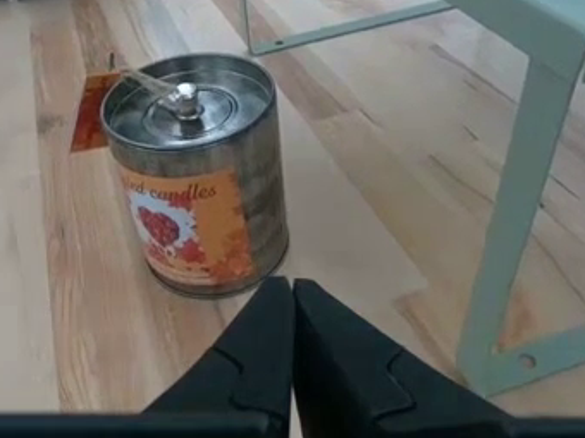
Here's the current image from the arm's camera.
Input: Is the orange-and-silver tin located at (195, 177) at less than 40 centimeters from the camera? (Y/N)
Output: Y
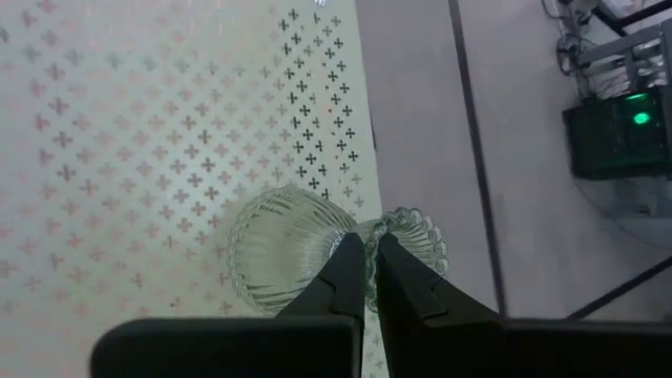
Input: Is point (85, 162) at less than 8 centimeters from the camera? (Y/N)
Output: N
